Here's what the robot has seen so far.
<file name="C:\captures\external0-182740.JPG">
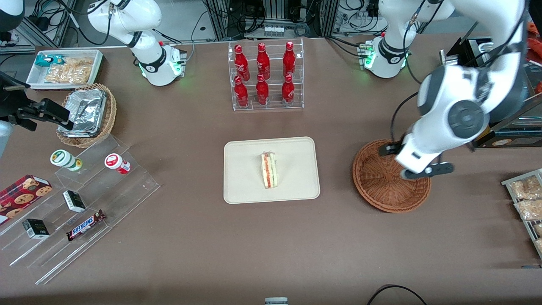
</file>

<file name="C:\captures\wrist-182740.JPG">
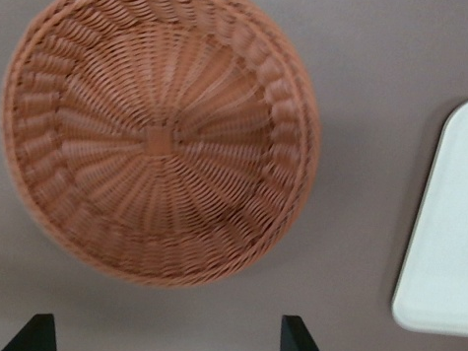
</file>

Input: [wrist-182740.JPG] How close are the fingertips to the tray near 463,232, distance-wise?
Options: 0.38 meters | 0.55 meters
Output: 0.38 meters
